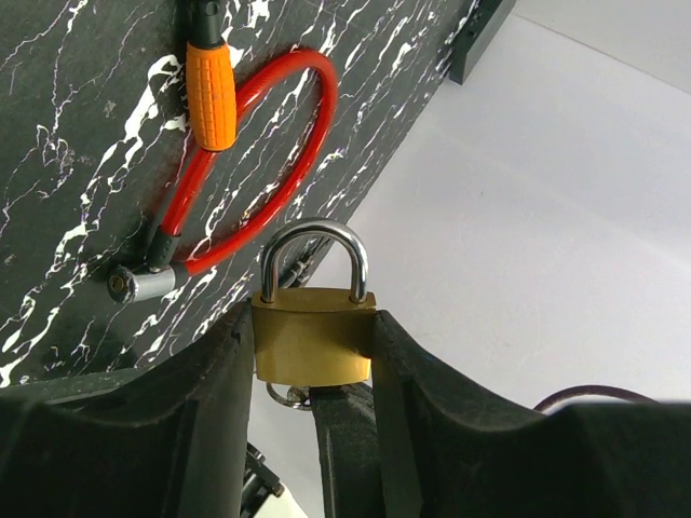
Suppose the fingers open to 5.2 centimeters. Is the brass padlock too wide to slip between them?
no
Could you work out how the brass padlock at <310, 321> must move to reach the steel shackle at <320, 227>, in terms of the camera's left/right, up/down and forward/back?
right by 0.3 centimeters, then up by 2.7 centimeters, then back by 0.6 centimeters
